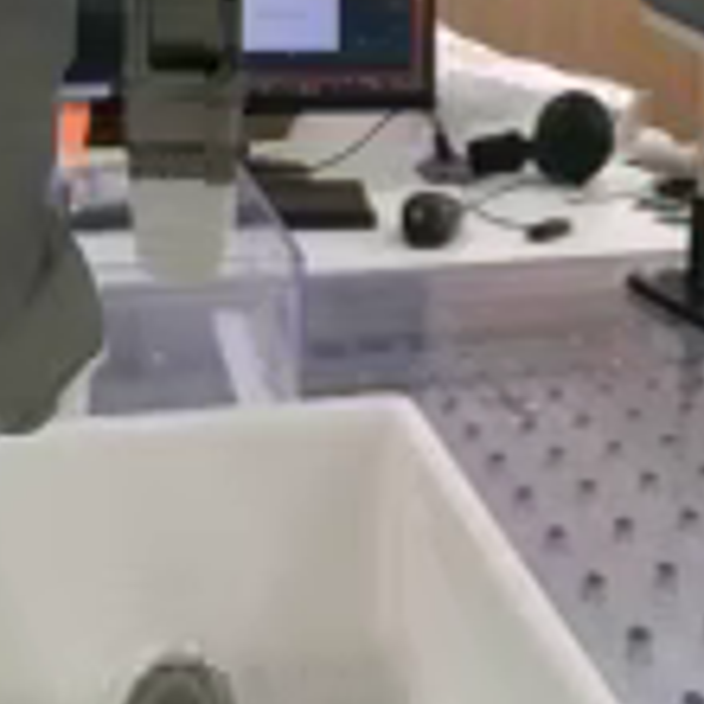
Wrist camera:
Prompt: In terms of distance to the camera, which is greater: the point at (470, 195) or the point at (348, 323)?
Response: The point at (470, 195)

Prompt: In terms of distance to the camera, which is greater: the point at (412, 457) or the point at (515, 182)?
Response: The point at (515, 182)

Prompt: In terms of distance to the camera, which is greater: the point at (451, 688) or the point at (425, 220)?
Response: The point at (425, 220)

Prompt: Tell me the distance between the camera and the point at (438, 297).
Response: About 21.1 in

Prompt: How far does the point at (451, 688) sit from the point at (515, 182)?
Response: About 43.2 in

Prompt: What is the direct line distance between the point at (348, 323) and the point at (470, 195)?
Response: About 27.7 in

